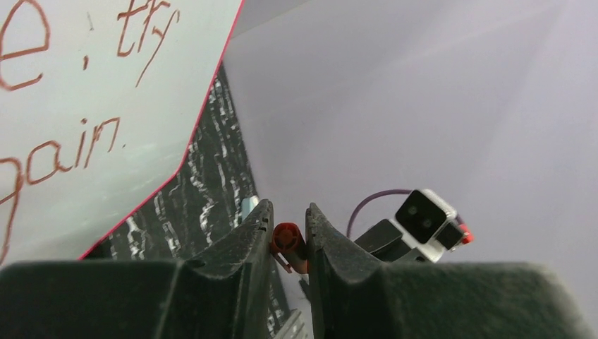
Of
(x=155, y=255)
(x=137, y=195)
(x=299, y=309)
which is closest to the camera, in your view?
(x=137, y=195)

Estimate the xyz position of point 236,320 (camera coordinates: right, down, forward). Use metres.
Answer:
(-0.014, 0.036, 0.074)

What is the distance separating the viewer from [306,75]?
2.529 feet

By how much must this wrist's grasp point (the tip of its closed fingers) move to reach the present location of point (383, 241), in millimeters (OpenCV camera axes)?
(80, 42, 114)

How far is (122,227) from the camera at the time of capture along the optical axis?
0.372 meters

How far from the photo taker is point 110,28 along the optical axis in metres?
0.173

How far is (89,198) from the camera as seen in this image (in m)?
0.248

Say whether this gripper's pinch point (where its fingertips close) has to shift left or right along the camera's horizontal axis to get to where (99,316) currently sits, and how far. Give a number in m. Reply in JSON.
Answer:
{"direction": "left", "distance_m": 0.018}

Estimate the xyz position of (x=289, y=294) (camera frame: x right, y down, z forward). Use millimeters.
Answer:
(-10, 302, 758)

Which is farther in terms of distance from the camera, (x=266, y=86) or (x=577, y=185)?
(x=266, y=86)

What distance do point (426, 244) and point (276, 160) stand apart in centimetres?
53.7

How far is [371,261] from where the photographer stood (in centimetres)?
8.0

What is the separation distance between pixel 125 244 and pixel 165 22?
0.268m

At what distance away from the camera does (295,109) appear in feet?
2.544

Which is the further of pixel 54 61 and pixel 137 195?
pixel 137 195

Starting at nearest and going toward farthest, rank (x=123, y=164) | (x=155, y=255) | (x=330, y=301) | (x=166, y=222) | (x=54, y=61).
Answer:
(x=330, y=301)
(x=54, y=61)
(x=123, y=164)
(x=155, y=255)
(x=166, y=222)

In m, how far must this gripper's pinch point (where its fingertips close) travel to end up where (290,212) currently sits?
0.625

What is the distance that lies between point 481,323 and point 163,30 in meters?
0.258

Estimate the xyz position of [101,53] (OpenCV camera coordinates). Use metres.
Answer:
(-0.112, -0.070, 0.177)

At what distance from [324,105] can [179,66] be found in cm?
50.9

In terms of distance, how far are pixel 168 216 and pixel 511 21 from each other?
2.505ft

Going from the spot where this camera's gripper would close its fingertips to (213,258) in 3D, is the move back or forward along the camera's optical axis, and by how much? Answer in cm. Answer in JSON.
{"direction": "back", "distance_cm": 6.8}

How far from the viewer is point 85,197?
0.792ft

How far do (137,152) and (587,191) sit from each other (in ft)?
2.506

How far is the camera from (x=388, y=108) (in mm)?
706

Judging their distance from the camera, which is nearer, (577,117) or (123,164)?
(123,164)

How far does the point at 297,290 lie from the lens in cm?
75.7
